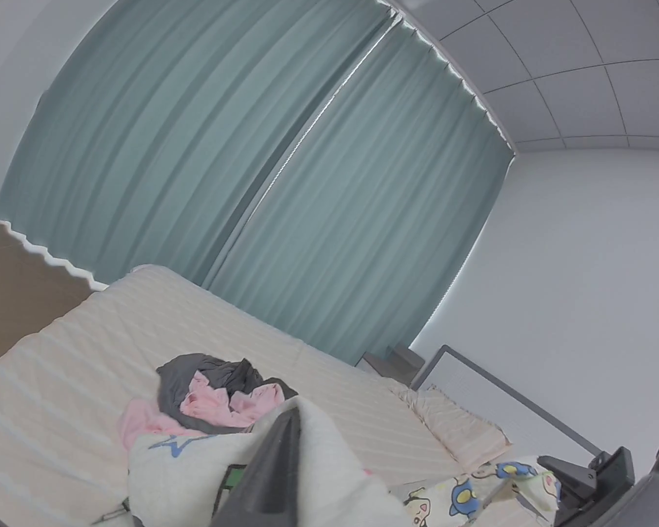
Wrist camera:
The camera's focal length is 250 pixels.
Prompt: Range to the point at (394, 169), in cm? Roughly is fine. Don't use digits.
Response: one hundred seventy-three centimetres

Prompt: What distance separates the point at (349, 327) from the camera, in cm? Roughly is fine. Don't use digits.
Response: one hundred eighty-five centimetres

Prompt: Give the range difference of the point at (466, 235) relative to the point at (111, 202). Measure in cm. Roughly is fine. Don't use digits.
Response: ninety-seven centimetres

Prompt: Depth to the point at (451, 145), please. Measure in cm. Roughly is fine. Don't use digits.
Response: one hundred eighty-eight centimetres

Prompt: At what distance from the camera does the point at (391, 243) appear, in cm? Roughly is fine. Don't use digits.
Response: one hundred eighty-four centimetres

